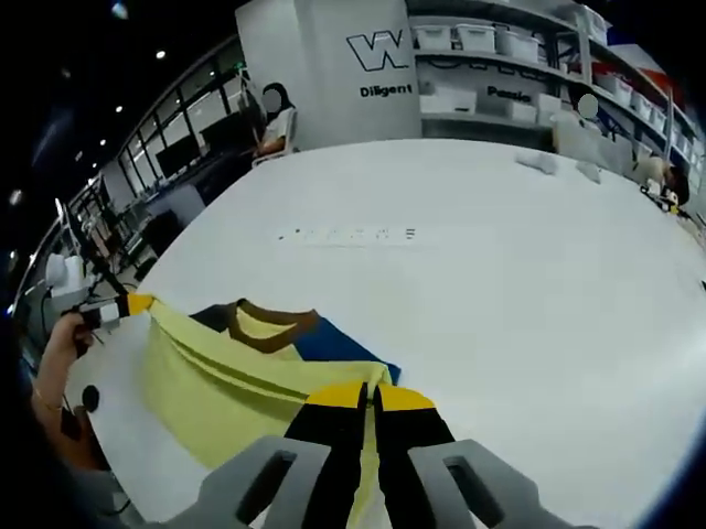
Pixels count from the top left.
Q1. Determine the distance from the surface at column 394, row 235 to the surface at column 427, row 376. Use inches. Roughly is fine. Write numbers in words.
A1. nine inches

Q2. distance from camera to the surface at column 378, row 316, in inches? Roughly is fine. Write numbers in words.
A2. ten inches

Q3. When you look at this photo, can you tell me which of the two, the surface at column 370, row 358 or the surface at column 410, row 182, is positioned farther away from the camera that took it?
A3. the surface at column 410, row 182

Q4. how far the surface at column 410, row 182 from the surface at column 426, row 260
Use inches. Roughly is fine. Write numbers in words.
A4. ten inches

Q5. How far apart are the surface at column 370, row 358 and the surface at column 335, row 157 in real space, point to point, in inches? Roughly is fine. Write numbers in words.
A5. twenty-seven inches

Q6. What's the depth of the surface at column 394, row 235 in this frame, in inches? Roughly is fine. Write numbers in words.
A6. fourteen inches

